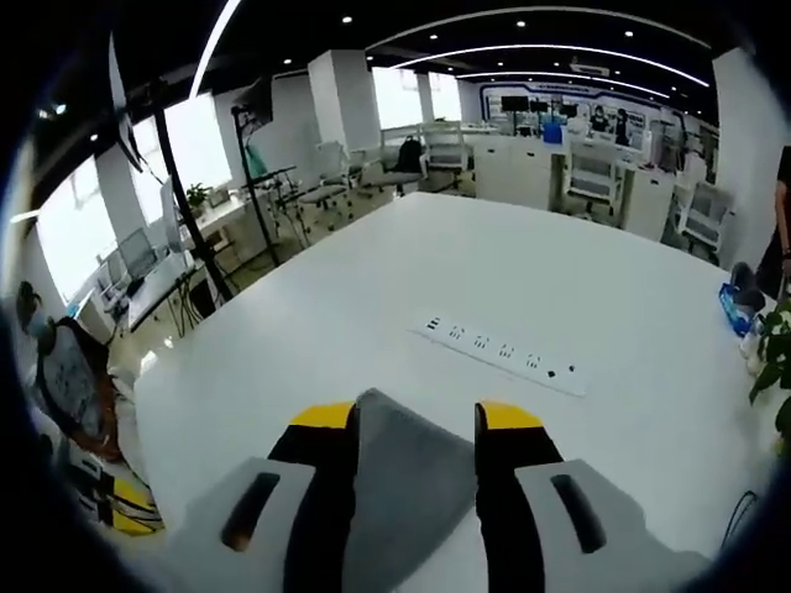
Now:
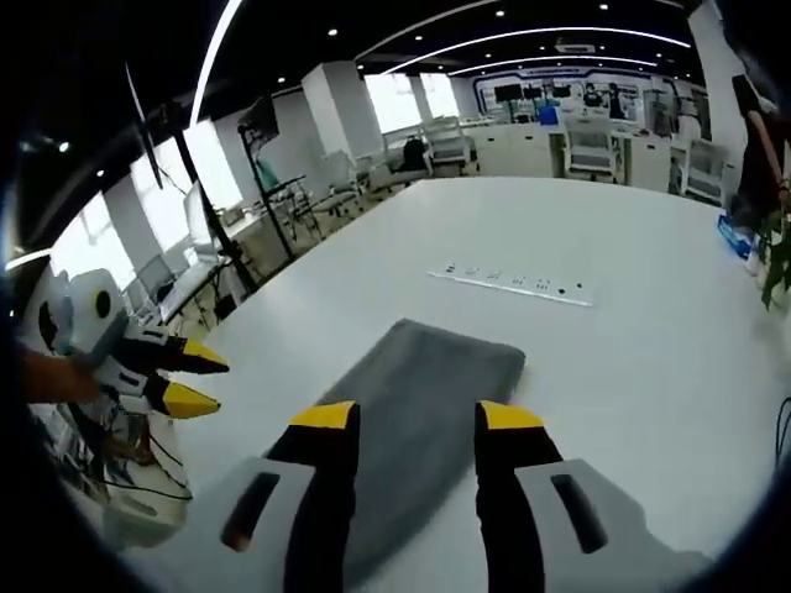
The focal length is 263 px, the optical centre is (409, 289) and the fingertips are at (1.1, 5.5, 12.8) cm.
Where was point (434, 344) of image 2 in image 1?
[407, 427]
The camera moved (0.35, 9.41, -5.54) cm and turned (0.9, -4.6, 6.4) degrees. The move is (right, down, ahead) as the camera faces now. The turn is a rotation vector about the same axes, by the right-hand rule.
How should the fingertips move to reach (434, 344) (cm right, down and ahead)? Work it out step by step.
Match in image 1: (407, 427)
Lens distortion: too large to triangulate
Estimated depth ~ 31.4 cm
Right of the camera ~ 3.1 cm
Down from the camera ~ 6.7 cm
Offset = (right, down, depth) - fingertips = (3.1, 6.7, 31.4) - (1.1, 5.5, 12.8) = (2.0, 1.2, 18.6) cm
Would closing now pinch that exact spot? no
